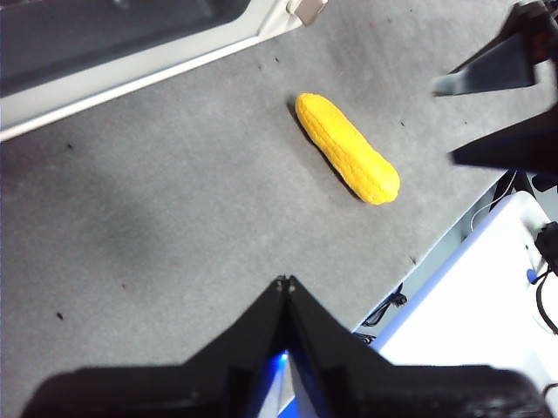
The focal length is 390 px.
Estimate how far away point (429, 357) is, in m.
0.383
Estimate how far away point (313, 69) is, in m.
0.424
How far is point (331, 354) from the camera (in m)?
0.081
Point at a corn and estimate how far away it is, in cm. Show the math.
Pixel: (346, 147)
Edge pixels: (295, 97), (393, 200)
Size in pixels = √((393 - 295)² + (200 - 97)²) = 142 px
Actual size ≈ 13.8 cm
Depth = focal length × actual size / size in pixels = 390 × 13.8 / 142 = 37.9 cm
